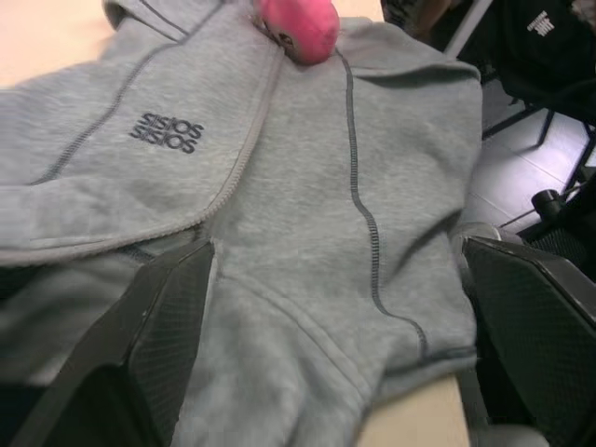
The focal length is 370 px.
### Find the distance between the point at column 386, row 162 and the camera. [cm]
24.8

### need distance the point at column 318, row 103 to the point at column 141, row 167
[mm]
140

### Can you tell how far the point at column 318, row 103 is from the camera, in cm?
26.5

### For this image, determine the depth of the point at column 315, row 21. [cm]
27.3

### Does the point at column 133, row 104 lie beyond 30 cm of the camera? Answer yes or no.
no

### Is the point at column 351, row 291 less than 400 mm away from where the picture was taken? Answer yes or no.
yes

